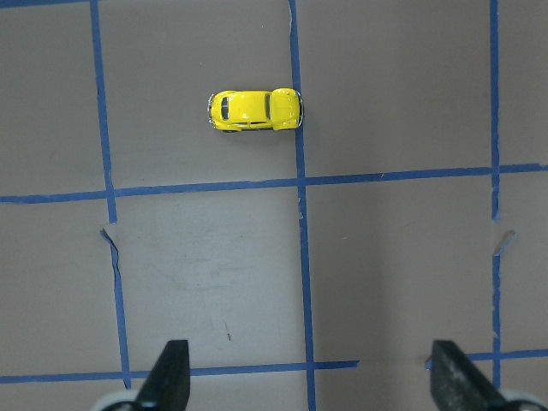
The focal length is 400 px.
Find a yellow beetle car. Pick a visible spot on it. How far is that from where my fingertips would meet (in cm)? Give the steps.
Where the fingertips would meet: at (307, 349), depth ≈ 16.0 cm
Yellow beetle car: at (233, 110), depth ≈ 45.0 cm
Ahead = object depth - fingertip depth = 45.0 - 16.0 = 29.0 cm
Right of the fingertips ≈ -6.2 cm
Down from the fingertips ≈ -16.5 cm
Straight-line distance = sqrt(ahead^2 + right^2 + down^2) = sqrt(29.0^2 + (-6.2)^2 + (-16.5)^2) = 33.9 cm
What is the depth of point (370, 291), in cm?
50.8
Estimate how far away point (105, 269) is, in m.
0.509
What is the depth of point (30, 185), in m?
0.500
